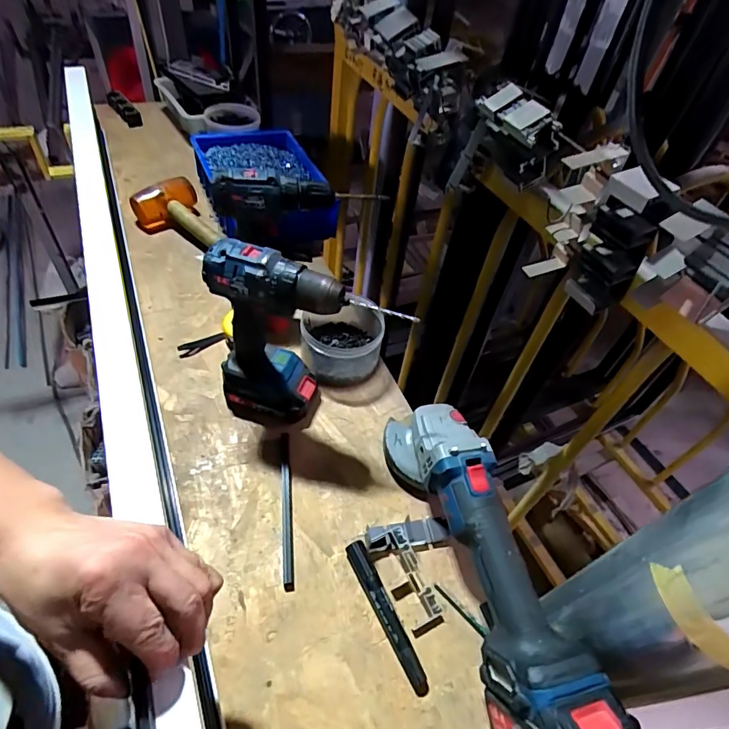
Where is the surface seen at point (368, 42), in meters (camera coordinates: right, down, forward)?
(0.007, -0.545, 0.783)

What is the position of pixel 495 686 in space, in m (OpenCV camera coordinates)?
(0.110, 0.272, 0.391)

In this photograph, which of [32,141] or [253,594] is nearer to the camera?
[253,594]

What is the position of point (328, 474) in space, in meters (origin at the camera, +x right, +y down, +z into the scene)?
(-0.043, 0.134, 0.561)

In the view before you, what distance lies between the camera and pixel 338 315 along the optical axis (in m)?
0.726

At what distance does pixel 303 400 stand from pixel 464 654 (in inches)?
12.87

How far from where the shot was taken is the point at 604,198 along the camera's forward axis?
0.471 m

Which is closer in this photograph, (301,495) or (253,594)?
(253,594)

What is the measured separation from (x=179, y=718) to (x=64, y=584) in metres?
0.115

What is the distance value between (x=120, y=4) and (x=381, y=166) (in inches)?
71.05

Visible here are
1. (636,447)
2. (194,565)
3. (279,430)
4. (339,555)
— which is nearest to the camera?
(194,565)

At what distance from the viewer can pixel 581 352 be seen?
5.091 ft

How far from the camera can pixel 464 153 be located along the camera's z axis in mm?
610

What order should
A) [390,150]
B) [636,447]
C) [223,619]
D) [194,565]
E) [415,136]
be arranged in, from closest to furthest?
[194,565] < [223,619] < [415,136] < [390,150] < [636,447]

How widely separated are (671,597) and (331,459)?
0.365 metres

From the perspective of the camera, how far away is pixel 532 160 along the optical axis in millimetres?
518

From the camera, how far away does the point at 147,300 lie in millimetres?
727

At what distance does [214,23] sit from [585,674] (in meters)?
2.643

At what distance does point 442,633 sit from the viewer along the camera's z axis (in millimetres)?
461

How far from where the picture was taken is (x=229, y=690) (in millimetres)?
414

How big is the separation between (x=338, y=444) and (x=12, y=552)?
360mm

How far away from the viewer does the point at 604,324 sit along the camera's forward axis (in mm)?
1474
